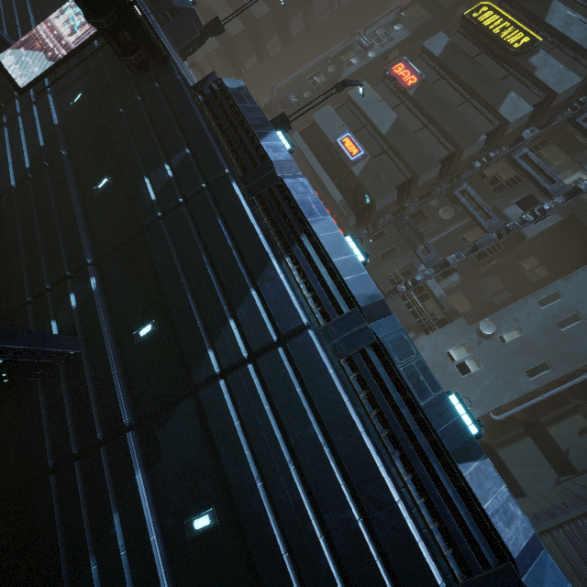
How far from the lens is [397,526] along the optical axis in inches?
241

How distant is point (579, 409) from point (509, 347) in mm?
5447

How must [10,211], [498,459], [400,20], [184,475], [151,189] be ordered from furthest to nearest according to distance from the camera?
[400,20], [498,459], [10,211], [151,189], [184,475]

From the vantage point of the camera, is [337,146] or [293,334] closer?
[293,334]

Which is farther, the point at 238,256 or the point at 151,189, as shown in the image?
the point at 151,189

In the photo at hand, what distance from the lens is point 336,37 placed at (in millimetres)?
34062

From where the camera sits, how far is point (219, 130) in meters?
11.1

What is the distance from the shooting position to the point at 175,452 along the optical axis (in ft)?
26.4

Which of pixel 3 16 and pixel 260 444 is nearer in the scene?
pixel 260 444

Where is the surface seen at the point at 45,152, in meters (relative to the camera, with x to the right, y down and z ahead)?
(-11.11, -6.31, 13.15)

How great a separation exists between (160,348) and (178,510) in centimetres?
431

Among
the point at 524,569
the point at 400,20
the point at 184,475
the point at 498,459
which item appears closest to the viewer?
the point at 524,569

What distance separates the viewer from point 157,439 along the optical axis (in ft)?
27.2

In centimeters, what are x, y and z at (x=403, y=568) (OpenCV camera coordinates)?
(221, 554, 592)

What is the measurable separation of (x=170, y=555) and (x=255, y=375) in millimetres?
4889

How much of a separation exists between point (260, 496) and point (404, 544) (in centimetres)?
324

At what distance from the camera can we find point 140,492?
25.6 feet

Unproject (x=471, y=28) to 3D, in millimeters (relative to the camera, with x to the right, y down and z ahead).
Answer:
(12223, -18130, 20109)

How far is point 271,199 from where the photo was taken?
9.91m

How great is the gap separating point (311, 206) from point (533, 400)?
1692cm

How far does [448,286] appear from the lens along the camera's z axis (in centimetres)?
2142

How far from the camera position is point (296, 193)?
381 inches

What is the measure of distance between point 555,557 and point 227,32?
1882 inches
